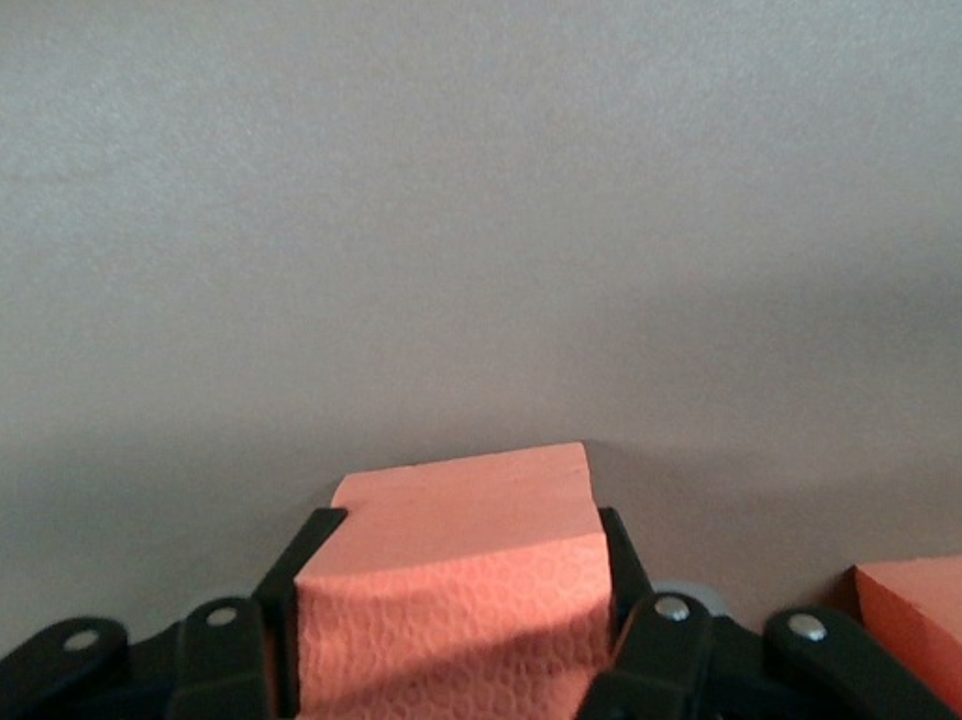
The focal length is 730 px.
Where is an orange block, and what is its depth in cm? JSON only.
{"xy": [457, 593], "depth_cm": 11.1}
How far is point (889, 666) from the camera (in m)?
0.097
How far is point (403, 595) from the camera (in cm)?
11.1
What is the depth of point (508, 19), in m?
0.181
